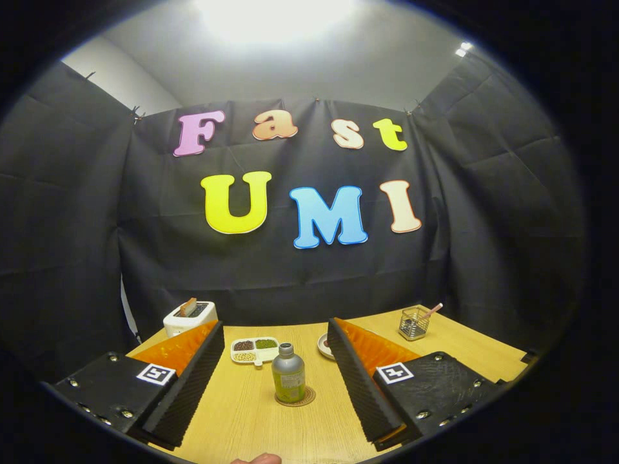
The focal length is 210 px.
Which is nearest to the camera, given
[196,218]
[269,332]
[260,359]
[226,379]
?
[226,379]

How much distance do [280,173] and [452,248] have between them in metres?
0.97

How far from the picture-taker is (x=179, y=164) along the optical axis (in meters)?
0.79

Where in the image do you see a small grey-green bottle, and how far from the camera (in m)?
(289, 372), 0.260 m

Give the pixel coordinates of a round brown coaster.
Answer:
[309, 396]

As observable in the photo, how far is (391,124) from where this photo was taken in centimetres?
99.9

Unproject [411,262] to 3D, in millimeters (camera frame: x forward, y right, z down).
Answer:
(924, 505, 166)

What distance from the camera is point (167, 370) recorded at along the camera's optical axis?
5.2 centimetres

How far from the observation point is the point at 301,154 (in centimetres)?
88.7

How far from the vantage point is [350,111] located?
0.96m

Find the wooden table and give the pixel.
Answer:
[245, 418]

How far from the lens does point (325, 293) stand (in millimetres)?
847

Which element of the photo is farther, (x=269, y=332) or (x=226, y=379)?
(x=269, y=332)

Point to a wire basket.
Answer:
(415, 323)

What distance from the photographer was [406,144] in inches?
39.28

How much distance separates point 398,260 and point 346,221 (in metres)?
0.34

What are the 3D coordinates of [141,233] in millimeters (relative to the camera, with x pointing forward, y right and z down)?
(732, -771, 5)

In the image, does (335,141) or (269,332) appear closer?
(269,332)

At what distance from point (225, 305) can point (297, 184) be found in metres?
0.67

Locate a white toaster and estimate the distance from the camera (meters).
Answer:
(193, 319), 0.479 meters

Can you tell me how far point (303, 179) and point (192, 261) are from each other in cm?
62.9

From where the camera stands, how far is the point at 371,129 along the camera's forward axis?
96.9 cm
